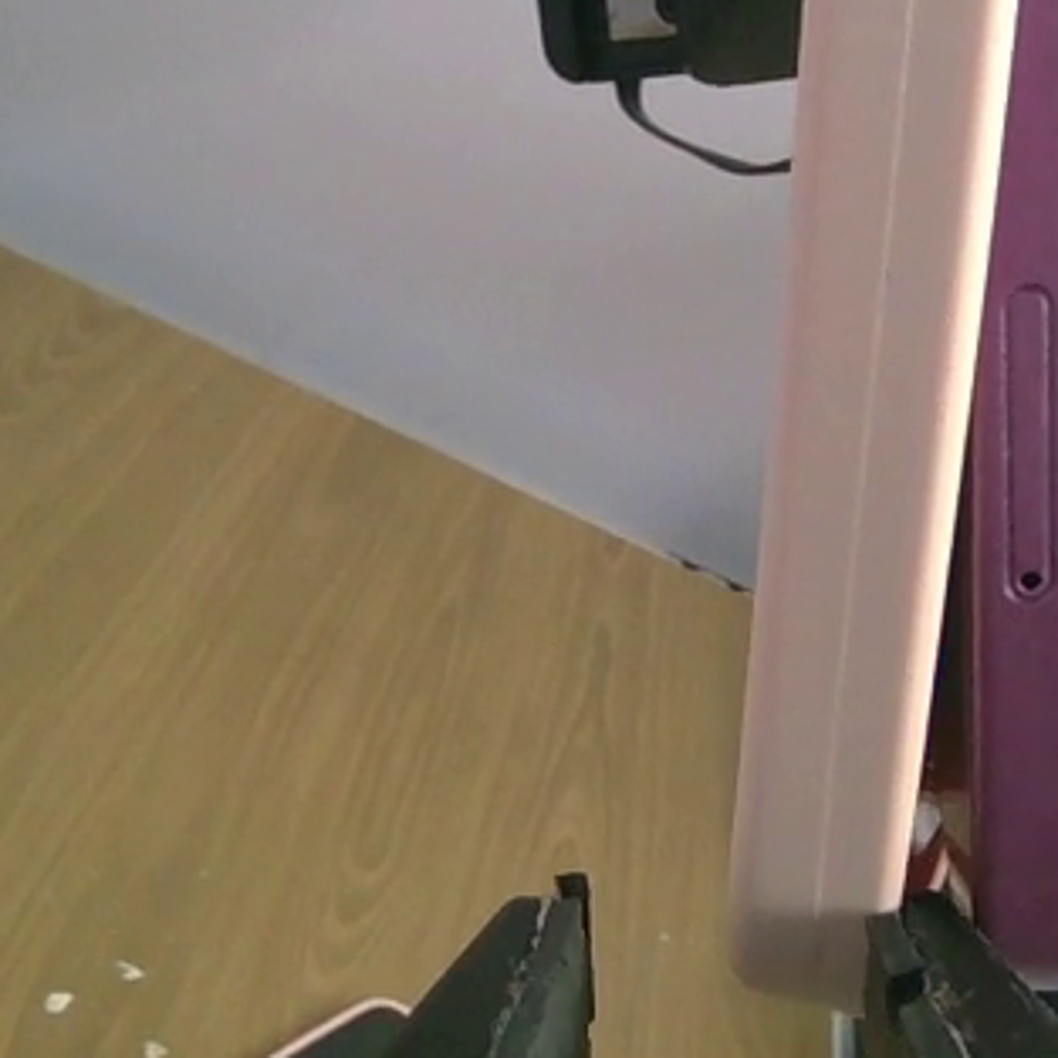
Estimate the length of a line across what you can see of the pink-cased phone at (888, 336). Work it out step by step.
Physical span ≈ 1.1 cm
Edges: (786, 328), (975, 343)
Span in the image = √((975 - 786)² + (343 - 328)²) = 190 px
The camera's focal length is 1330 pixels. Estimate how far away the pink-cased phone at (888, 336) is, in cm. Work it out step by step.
Depth = focal length · physical span / span in the image = 1330 · 1.1 / 190 = 7.7 cm
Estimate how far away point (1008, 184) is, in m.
0.084
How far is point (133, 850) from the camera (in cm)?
43.7
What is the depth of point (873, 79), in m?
0.074
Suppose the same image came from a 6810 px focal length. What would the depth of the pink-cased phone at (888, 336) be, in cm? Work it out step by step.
Depth = focal length · physical span / span in the image = 6810 · 1.1 / 190 = 39.4 cm
